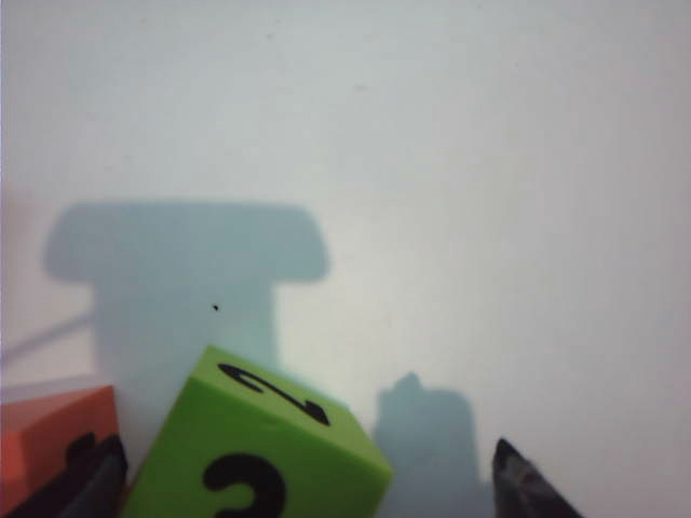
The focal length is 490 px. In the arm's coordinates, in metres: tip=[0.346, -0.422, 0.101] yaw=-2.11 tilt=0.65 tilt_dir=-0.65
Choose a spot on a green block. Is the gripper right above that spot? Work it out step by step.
Green block: at (259, 453)
Where the gripper would land: (306, 449)
Offset right in the image: about -0.009 m
Offset up in the image: about -0.001 m
Image right, in the arm's axes = (cos(yaw), sin(yaw)) = (cos(-2.11), sin(-2.11)) = (-0.513, -0.858)
Image up, in the arm's axes = (-sin(yaw), cos(yaw)) = (0.858, -0.513)
Move = offset right * image right + offset up * image up = -0.009 * (-0.513, -0.858) + (-0.001) * (0.858, -0.513) = (0.004, 0.008) m
New position = tip + move = (0.346, -0.422) + (0.004, 0.008) = (0.350, -0.414) m
Distance to move = sqrt(0.004^2 + 0.008^2) = 0.009 m
Lined up (within 0.02 m)? 0.009 < 0.02, so yes
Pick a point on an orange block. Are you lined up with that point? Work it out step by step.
Orange block: at (54, 432)
Where the gripper would land: (306, 449)
Offset right in the image: about -0.056 m
Offset up in the image: about 0.000 m
Image right, in the arm's axes = (cos(yaw), sin(yaw)) = (cos(-2.11), sin(-2.11)) = (-0.513, -0.858)
Image up, in the arm's axes = (-sin(yaw), cos(yaw)) = (0.858, -0.513)
Move = offset right * image right + offset up * image up = -0.056 * (-0.513, -0.858) + 0.000 * (0.858, -0.513) = (0.029, 0.048) m
New position = tip + move = (0.346, -0.422) + (0.029, 0.048) = (0.375, -0.374) m
Distance to move = sqrt(0.029^2 + 0.048^2) = 0.056 m
Lined up (within 0.02 m)? 0.056 >= 0.02, so no
